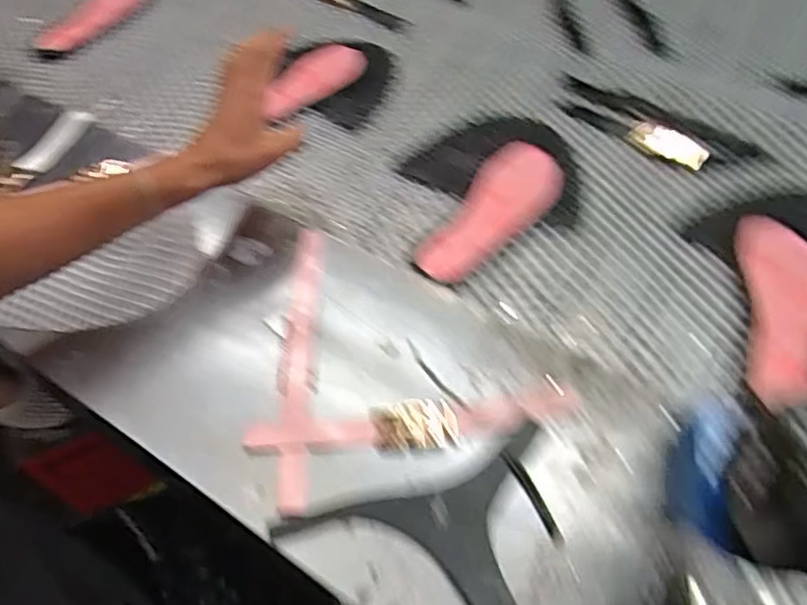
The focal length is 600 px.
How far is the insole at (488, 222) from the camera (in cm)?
60.1
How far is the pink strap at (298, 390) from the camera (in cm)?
49.4
